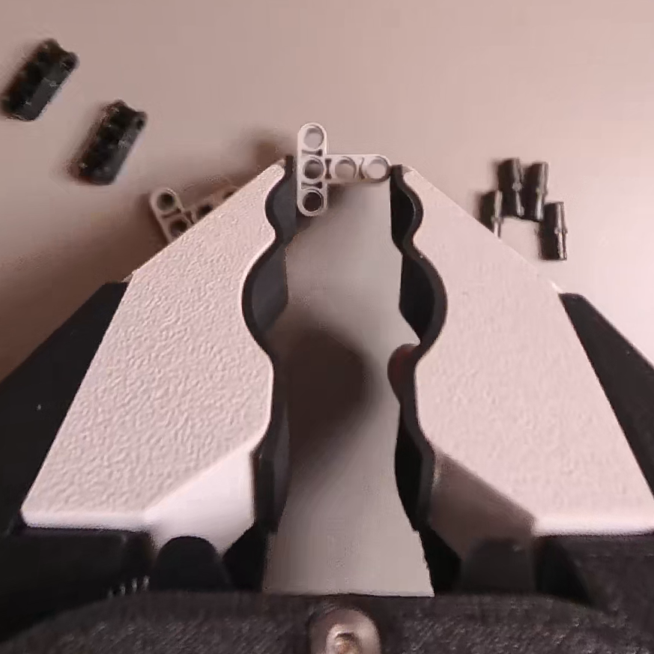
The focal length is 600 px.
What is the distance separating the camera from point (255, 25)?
16.1 cm

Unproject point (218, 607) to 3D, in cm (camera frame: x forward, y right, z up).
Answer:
(5.7, -0.9, -2.3)

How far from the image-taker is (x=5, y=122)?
0.544 ft

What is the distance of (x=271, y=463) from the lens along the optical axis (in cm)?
7.6

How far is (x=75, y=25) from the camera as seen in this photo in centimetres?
16.3

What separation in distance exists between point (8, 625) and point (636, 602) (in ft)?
0.188

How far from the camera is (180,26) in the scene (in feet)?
0.531

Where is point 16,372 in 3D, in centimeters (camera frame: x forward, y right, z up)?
(8.3, -4.1, -0.5)

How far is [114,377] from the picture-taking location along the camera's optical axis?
8.2 centimetres

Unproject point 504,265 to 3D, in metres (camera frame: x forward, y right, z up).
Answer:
(0.099, 0.030, 0.011)

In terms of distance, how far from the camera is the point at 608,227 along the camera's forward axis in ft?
0.529

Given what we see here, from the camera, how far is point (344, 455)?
0.169 meters

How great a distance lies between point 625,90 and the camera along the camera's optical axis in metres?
0.158
